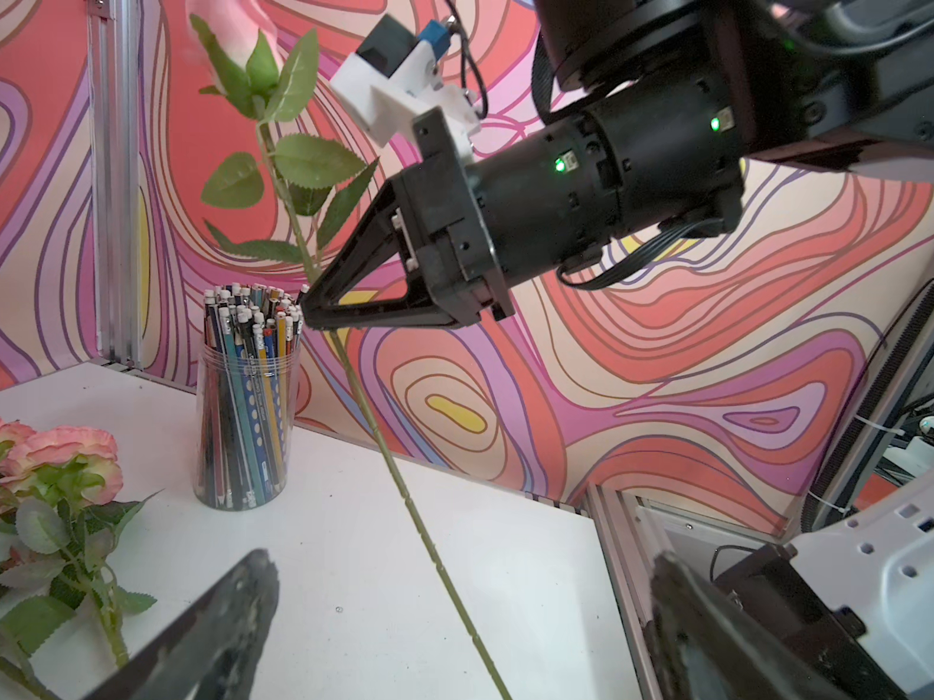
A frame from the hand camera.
Is the pink rose seen at column 62, row 463 at a distance of less than 0.88 metres from the tips of the gripper fingers?

Yep

